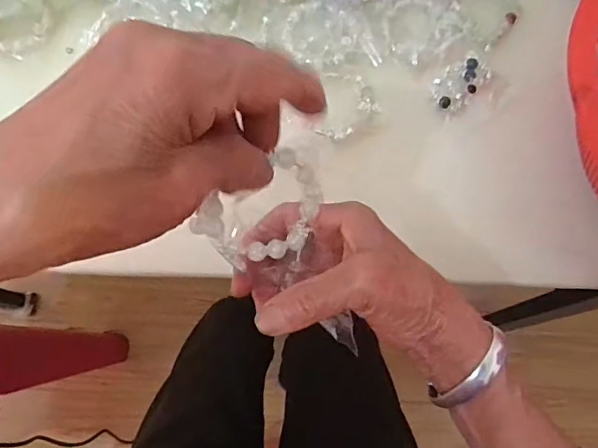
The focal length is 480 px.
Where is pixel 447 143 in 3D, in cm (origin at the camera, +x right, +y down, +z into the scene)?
(11.6, -6.3, 37.6)

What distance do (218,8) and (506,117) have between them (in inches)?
9.79

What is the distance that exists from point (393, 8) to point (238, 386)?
1.453 feet

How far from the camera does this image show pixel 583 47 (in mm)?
290

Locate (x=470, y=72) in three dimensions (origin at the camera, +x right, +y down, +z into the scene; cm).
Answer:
(14.0, -12.4, 39.0)

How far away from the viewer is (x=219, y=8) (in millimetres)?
394

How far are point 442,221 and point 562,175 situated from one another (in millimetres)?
99

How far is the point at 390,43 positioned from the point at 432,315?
0.809 ft

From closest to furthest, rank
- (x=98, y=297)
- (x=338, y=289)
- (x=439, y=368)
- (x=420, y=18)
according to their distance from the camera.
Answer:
(x=338, y=289) → (x=439, y=368) → (x=420, y=18) → (x=98, y=297)

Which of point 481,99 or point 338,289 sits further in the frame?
point 481,99

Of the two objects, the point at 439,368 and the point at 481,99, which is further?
the point at 481,99

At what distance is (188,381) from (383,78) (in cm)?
39.8

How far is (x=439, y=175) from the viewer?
37.1 centimetres

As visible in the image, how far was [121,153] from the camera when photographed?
14.1 cm

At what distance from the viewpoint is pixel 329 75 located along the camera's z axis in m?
0.384

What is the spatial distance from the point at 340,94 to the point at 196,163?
241mm

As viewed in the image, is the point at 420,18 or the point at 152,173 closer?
the point at 152,173

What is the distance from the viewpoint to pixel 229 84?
0.153 metres

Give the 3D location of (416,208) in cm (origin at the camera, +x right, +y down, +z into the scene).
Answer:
(8.8, -1.1, 36.0)

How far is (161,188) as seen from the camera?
15.4 cm

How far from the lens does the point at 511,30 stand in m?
0.404

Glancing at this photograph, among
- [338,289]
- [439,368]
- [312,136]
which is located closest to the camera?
[338,289]

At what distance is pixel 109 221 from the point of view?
0.148m
